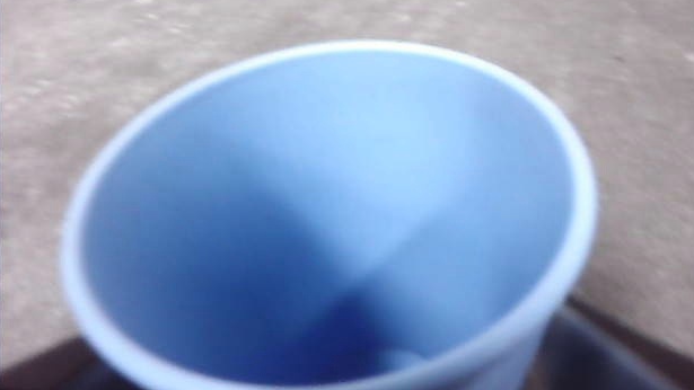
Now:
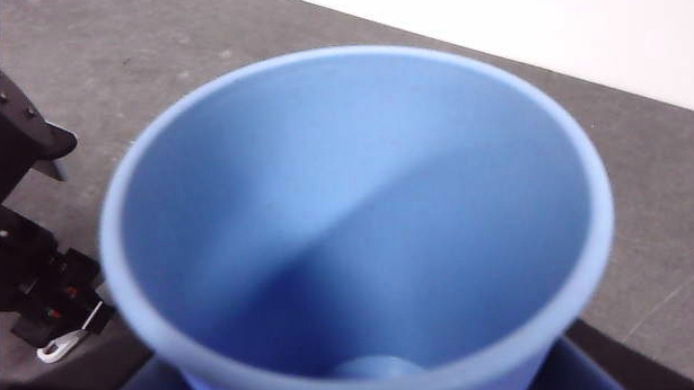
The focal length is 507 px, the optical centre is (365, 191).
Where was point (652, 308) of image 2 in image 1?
out of view
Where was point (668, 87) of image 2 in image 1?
out of view
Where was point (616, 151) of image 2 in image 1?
out of view
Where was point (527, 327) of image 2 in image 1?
on the gripper
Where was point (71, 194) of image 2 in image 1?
out of view
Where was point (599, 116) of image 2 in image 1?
out of view
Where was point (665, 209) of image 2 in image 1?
out of view
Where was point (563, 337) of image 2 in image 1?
on the gripper
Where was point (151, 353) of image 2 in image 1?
on the gripper
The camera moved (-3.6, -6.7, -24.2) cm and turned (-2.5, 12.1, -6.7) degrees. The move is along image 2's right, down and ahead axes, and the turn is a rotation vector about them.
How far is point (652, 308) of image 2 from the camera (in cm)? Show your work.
Match in image 1: out of view, so can't triangulate
Depth ≈ 46.2 cm
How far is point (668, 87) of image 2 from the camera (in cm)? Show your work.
Match in image 1: out of view, so can't triangulate
Depth ≈ 69.2 cm
